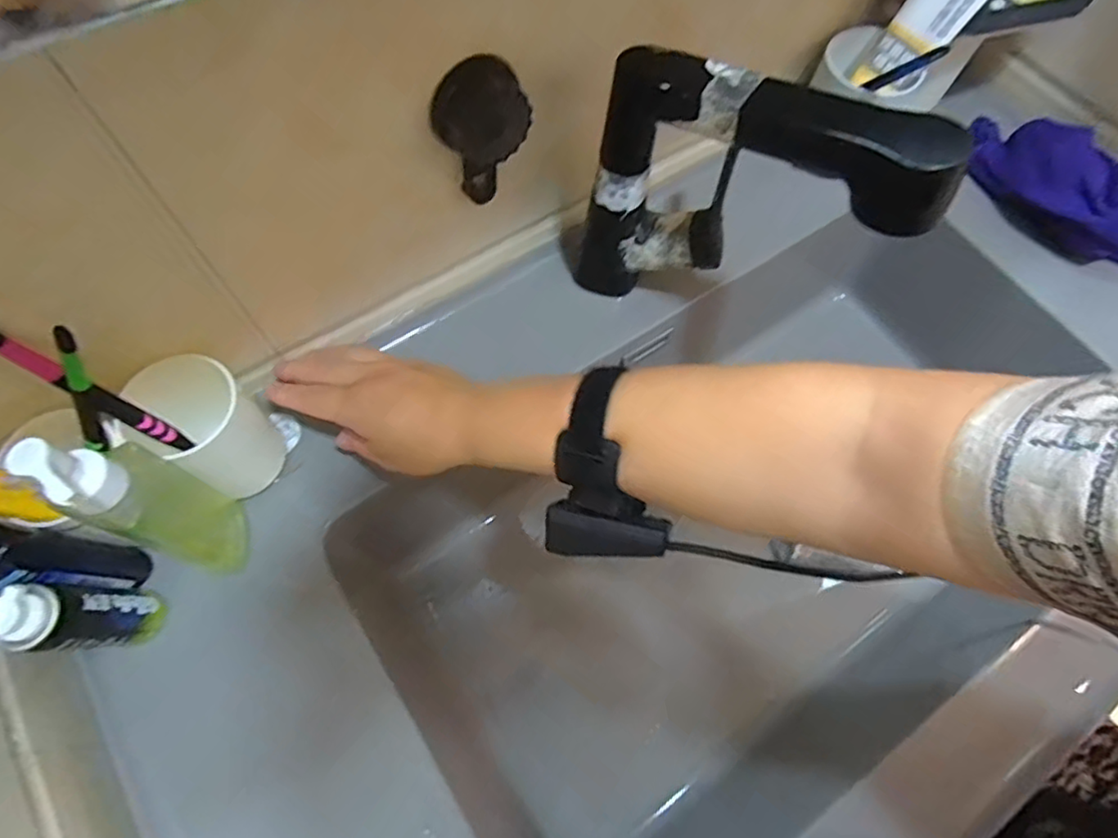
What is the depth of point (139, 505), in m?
0.33
